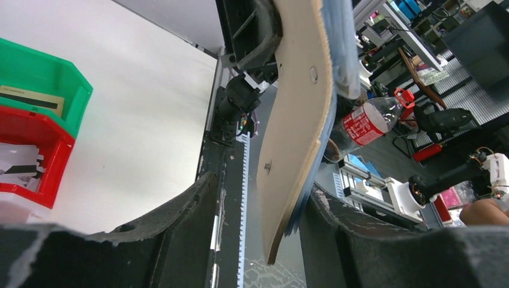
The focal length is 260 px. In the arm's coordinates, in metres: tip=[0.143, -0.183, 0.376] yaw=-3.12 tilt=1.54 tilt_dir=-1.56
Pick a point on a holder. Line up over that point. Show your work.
Holder: pixel (294, 120)
Where the gripper would land: (255, 177)
Gap right in the picture ≈ -0.009 m, after correcting for the viewing angle (in raw pixels, the point is right of the landing spot)
Gap up in the picture ≈ 0.002 m
Picture right, in the arm's axes = (cos(yaw), sin(yaw)) = (cos(-3.12), sin(-3.12)) = (-1.000, -0.022)
Picture up, in the arm's axes = (-sin(yaw), cos(yaw)) = (0.022, -1.000)
Move = gap right · picture right + gap up · picture up = -0.009 · (-1.000, -0.022) + 0.002 · (0.022, -1.000) = (0.009, -0.002) m
Target = tip + move = (0.143, -0.183) + (0.009, -0.002) = (0.152, -0.185) m
Distance to move = √(0.009² + (-0.002)²) = 0.009 m
Already lined up (within 0.02 m)? 0.009 < 0.02, so yes
